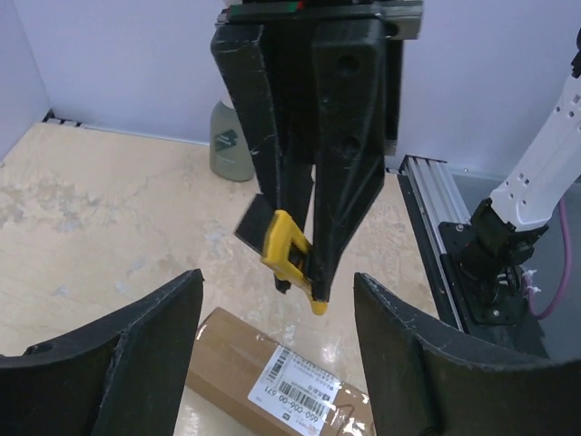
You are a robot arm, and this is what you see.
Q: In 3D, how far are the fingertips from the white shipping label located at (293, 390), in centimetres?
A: Distance is 24.9 cm.
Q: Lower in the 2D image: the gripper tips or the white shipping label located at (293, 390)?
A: The white shipping label located at (293, 390) is lower in the 2D image.
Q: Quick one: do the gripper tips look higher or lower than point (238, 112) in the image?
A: In the image, the gripper tips appear lower than point (238, 112).
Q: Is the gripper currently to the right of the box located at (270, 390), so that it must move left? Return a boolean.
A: true
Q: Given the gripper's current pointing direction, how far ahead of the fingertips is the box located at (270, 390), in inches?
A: Close to 1.0 in.
